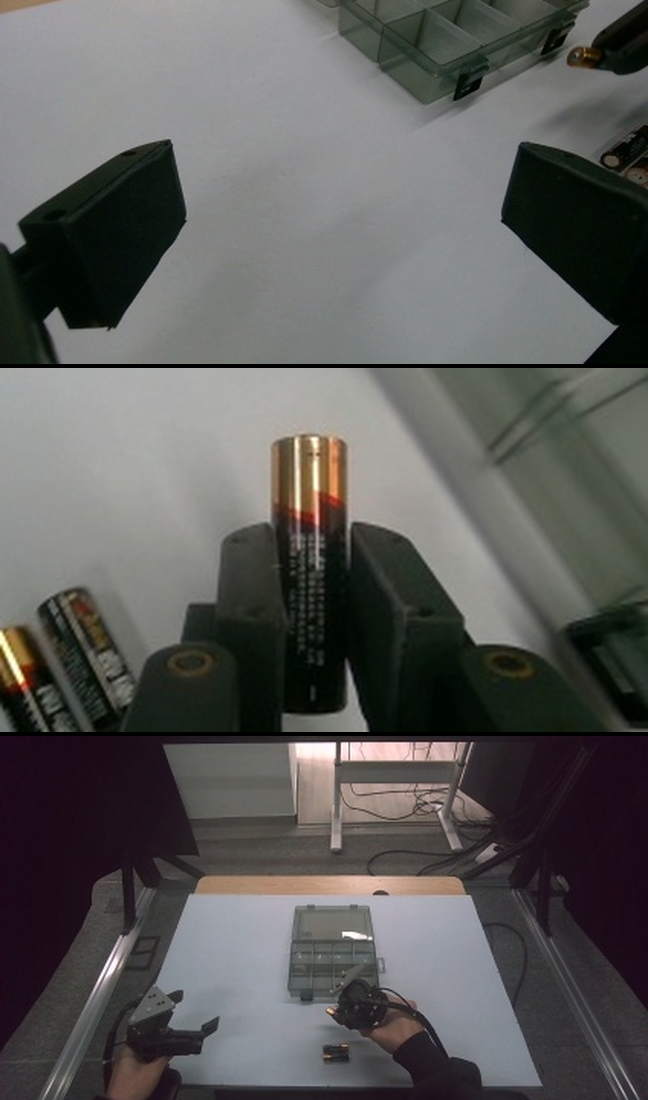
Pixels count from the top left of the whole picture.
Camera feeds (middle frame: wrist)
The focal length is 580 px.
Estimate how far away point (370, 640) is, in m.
0.084
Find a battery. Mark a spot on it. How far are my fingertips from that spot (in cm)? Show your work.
Where the fingertips would meet: pixel (302, 582), depth ≈ 11.2 cm
Battery: pixel (309, 571), depth ≈ 9.3 cm
Forward = object depth − fingertip depth = 9.3 − 11.2 = -1.9 cm
Right of the fingertips ≈ 0.0 cm
Down from the fingertips ≈ -0.3 cm
Straight-line distance = √(forward² + right² + down²) = √((-1.9)² + 0.0² + (-0.3)²) = 1.9 cm
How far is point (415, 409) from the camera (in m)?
0.160
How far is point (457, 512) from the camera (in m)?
0.154
